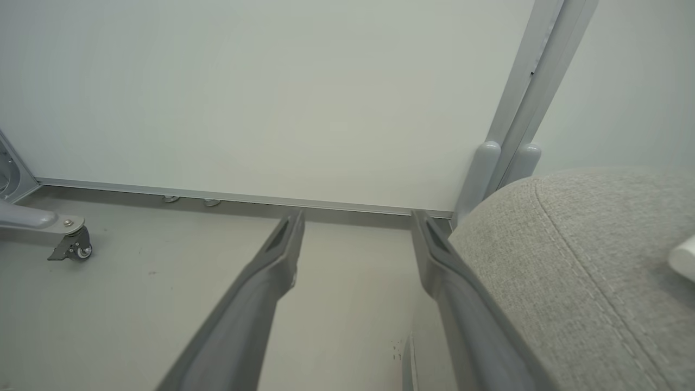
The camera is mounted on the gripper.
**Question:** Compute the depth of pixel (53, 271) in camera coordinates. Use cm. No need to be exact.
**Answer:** 47 centimetres

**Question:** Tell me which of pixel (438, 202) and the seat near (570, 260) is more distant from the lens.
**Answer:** Pixel (438, 202)

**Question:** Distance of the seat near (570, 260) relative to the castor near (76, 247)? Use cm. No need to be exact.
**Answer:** 71 centimetres

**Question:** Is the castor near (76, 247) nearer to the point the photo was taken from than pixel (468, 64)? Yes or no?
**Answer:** No

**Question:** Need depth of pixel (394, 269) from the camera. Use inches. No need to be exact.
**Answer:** 20 inches

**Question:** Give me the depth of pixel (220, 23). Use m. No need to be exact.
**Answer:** 0.38 metres

